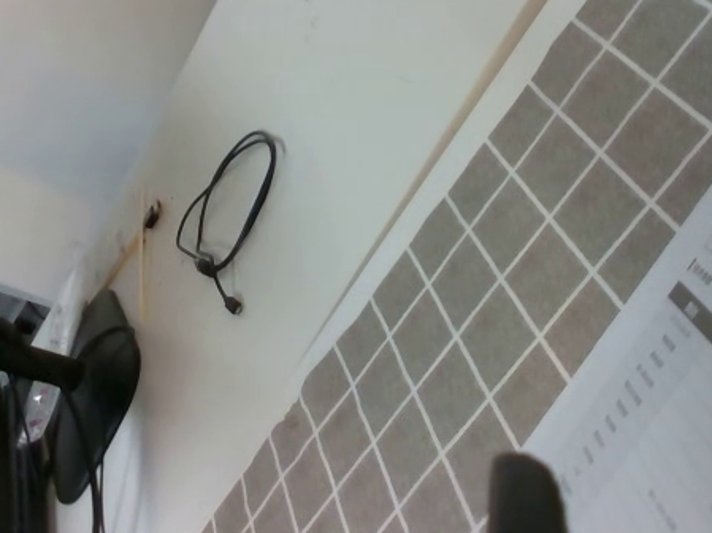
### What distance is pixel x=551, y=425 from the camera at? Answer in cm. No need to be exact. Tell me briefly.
In this image, the depth of pixel x=551, y=425 is roughly 43cm.

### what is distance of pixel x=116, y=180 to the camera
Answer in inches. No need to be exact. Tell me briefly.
Pixel x=116, y=180 sits 63in from the camera.

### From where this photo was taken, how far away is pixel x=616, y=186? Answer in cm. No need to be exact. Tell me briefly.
The depth of pixel x=616, y=186 is 45cm.

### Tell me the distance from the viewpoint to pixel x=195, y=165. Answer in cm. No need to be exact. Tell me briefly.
From the lens, pixel x=195, y=165 is about 101cm away.

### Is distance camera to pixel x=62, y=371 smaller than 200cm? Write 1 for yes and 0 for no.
1

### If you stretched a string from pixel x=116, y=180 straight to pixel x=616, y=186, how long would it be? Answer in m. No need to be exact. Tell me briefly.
A straight line from pixel x=116, y=180 to pixel x=616, y=186 would be 1.27m long.

